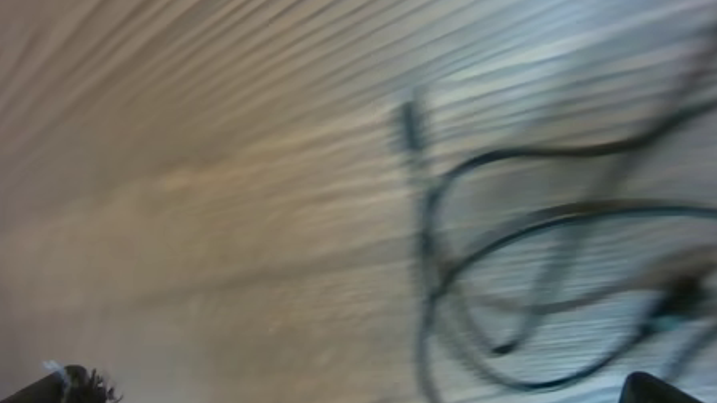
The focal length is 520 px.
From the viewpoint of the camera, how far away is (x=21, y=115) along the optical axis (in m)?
0.370

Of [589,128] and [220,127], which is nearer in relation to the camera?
[589,128]

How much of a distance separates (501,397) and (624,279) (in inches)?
3.62

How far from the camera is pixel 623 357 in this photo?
24.9 centimetres

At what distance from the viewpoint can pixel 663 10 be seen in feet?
0.701

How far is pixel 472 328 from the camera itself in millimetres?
275

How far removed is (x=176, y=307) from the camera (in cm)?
35.3

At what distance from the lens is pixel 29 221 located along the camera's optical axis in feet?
1.282

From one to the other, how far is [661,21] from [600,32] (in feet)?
0.077

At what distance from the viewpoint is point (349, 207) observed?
28.7 cm

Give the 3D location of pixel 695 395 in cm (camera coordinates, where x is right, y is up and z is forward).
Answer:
(16.0, -9.2, 24.0)

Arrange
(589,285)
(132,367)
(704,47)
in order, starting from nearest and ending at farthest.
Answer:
(704,47) → (589,285) → (132,367)

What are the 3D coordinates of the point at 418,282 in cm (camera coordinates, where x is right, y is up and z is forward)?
(3.3, -4.4, 28.2)

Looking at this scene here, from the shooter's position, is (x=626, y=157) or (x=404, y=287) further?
(x=404, y=287)

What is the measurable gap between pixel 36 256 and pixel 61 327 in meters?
0.058

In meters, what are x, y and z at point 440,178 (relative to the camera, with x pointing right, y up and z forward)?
(0.042, 0.012, 0.265)

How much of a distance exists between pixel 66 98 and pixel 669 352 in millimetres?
386

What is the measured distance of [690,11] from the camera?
0.210m

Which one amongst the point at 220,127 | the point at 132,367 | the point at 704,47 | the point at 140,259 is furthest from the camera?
the point at 132,367

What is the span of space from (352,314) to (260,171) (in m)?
0.099

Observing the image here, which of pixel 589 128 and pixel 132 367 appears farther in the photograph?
pixel 132 367

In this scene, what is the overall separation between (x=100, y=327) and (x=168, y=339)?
0.214 feet

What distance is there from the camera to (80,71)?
0.340 meters
